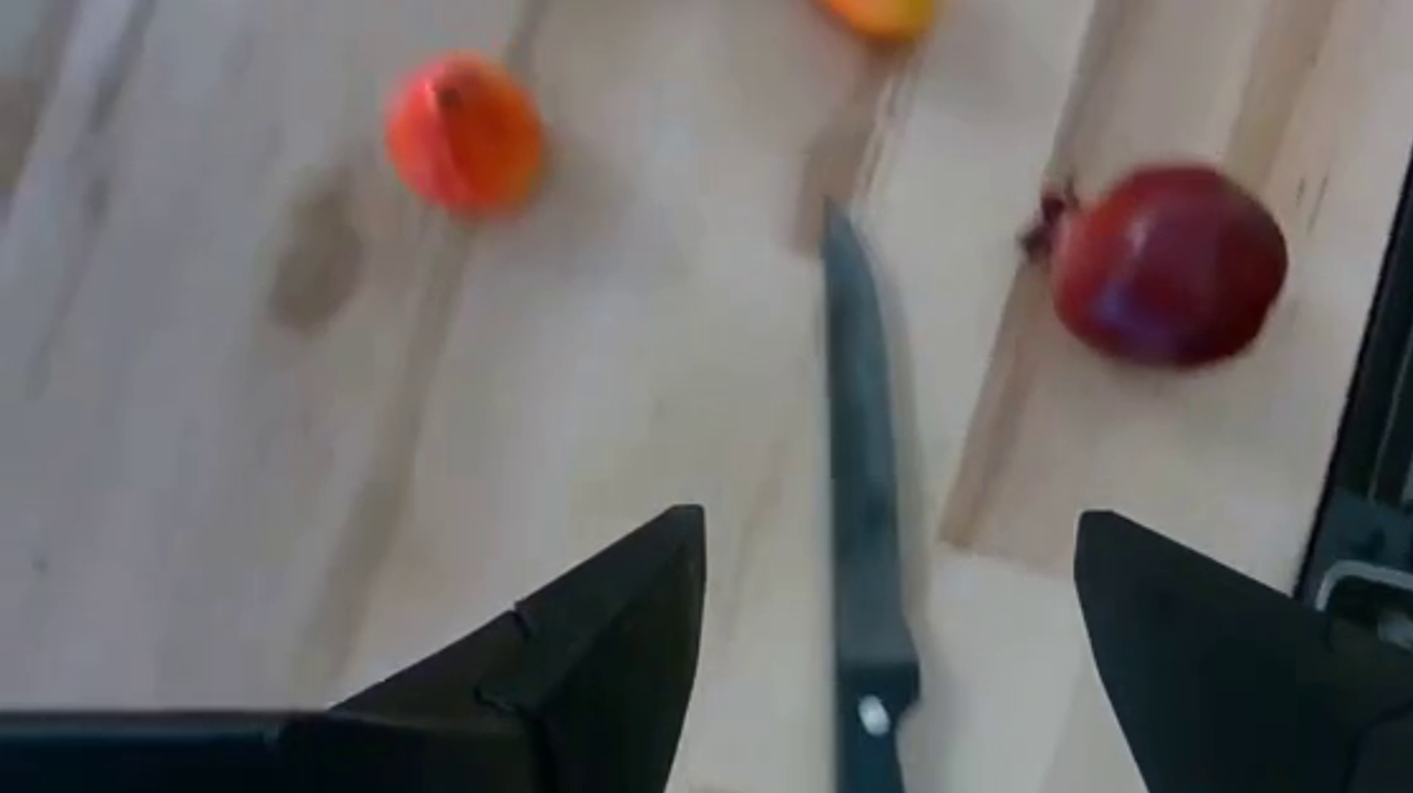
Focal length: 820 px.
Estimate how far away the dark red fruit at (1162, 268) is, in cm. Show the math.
Physical size ≈ 4.3 cm
Edges: (1134, 173), (1191, 365)
Size in pixels = √((1191 - 1134)² + (365 - 173)²) = 200 px
Depth = focal length × physical size / size in pixels = 820 × 4.3 / 200 = 17.6 cm
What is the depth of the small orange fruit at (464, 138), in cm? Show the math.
Physical size ≈ 3.1 cm
Edges: (433, 201), (500, 67)
Size in pixels = √((500 - 433)² + (201 - 67)²) = 150 px
Depth = focal length × physical size / size in pixels = 820 × 3.1 / 150 = 16.9 cm
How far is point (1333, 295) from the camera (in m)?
0.212
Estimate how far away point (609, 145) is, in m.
0.192
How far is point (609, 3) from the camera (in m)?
0.193
